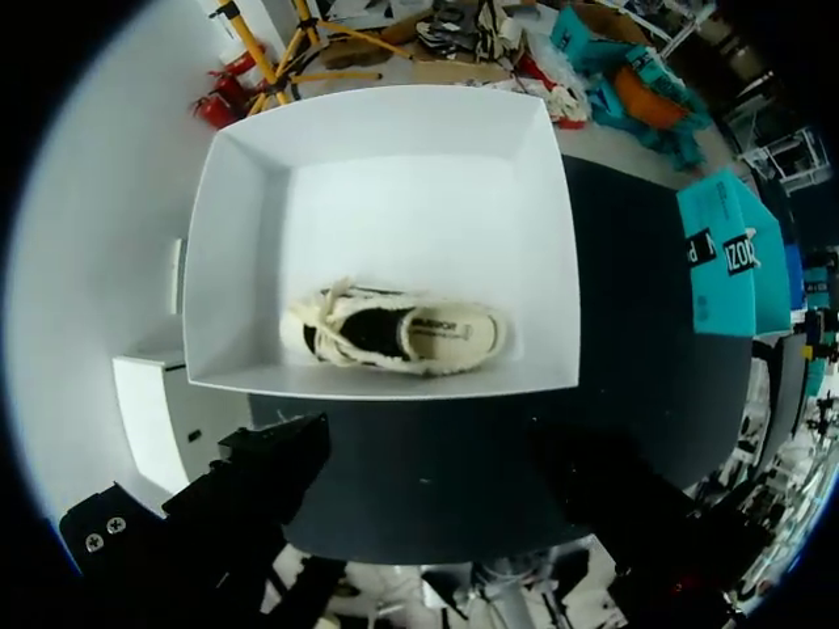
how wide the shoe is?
Approximately 2.9 inches
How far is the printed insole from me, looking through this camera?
Approximately 12.6 inches
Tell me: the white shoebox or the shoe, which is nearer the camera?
The shoe
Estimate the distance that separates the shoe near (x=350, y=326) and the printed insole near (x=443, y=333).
Approximately 4.2 inches
